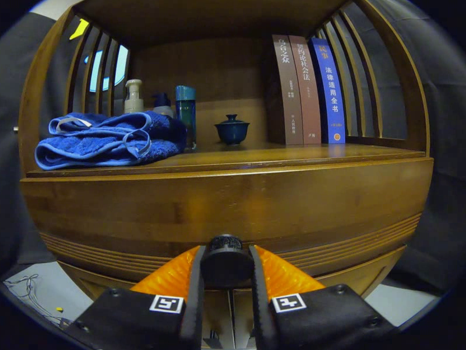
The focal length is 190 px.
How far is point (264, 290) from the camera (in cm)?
7.6
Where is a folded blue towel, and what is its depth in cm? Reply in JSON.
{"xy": [108, 139], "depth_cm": 16.4}
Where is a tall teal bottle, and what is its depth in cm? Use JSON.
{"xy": [186, 115], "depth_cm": 34.7}
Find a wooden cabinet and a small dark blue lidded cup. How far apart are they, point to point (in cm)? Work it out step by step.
Wooden cabinet: pixel (224, 209), depth ≈ 13.7 cm
Small dark blue lidded cup: pixel (232, 129), depth ≈ 37.4 cm
Difference in the image plane ≈ 12.7 cm
Depth difference = 37.4 − 13.7 = 23.7 cm
Total distance = √(difference in the image plane² + depth difference²) = √(12.7² + 23.7²) = 26.9 cm
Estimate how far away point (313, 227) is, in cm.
14.1
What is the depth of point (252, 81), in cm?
46.1
